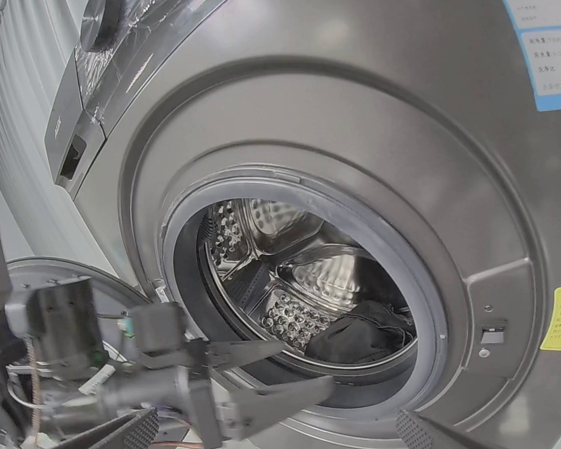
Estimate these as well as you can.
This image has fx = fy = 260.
### which of the surface at (122,163) and the surface at (399,148) does the camera see from farther away
The surface at (122,163)

### Can you estimate how far the surface at (475,217) is from the surface at (156,69)? Round it. Don't use digits.
Twenty-three centimetres

### Out of the surface at (475,217) and the surface at (156,69), which one is the farther away?
The surface at (156,69)

### Please tell me the depth of the surface at (437,154) as seen from the camera. Round it. Don't use digits.
Twelve centimetres

### Guess how far the surface at (281,94) is from the lens. Round it. Don't use digits.
Fifteen centimetres

